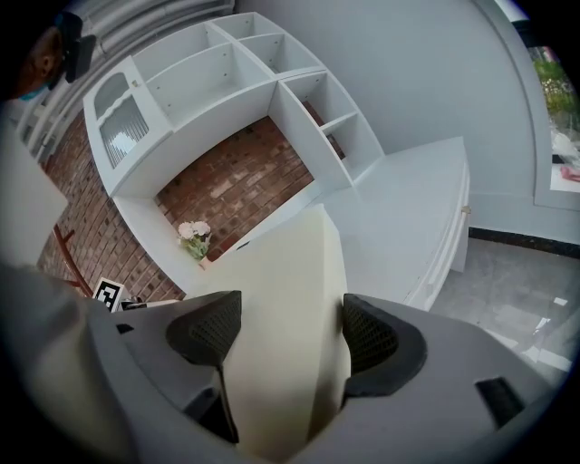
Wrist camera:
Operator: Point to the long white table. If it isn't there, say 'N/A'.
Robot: (409, 207)
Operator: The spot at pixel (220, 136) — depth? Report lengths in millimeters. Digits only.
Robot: 509
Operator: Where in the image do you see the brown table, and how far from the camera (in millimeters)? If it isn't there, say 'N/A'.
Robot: N/A
